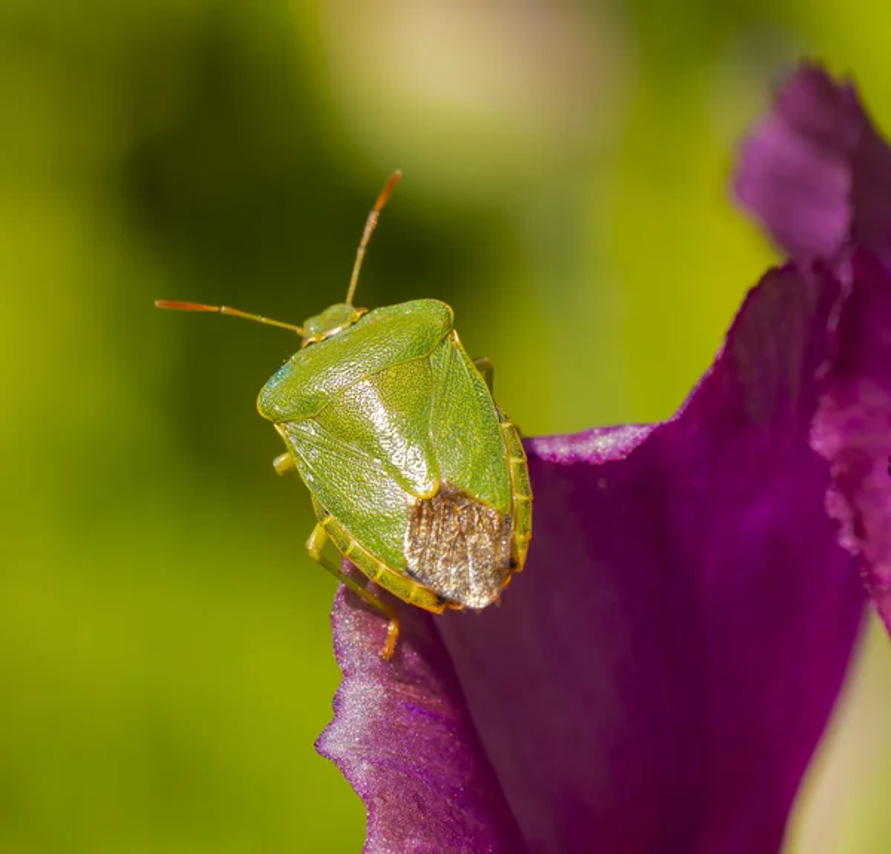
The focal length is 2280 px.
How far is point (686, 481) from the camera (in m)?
0.076
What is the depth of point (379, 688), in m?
0.073
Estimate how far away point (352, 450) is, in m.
0.084
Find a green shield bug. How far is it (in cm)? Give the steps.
Position in the image: (401, 452)
Endpoints: (334, 305), (477, 608)
Apparent span = √((477 − 334)² + (608 − 305)²) = 335 px
Actual span ≈ 1.2 cm
Distance from the camera = focal length × actual span / apparent span = 2280 × 1.2 / 335 = 8.2 cm
